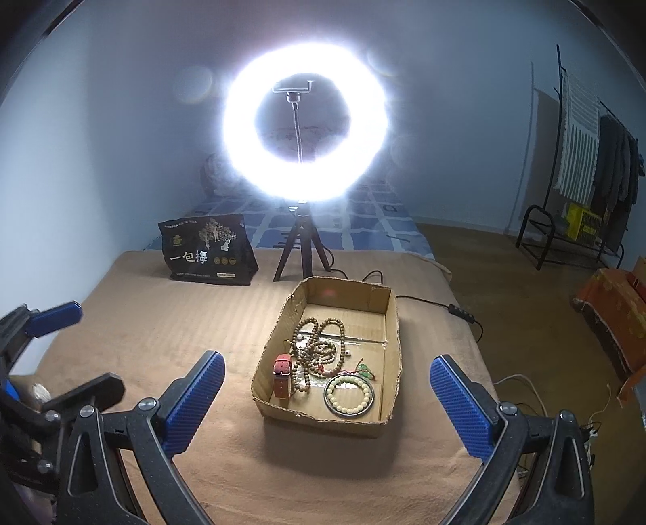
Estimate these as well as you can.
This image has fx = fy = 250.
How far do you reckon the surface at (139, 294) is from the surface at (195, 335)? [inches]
9.8 in
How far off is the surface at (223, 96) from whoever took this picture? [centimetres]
109.7 cm
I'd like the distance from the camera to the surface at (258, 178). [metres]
0.403 m
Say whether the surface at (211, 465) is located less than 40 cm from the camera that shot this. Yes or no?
yes
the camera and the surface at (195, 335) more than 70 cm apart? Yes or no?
no
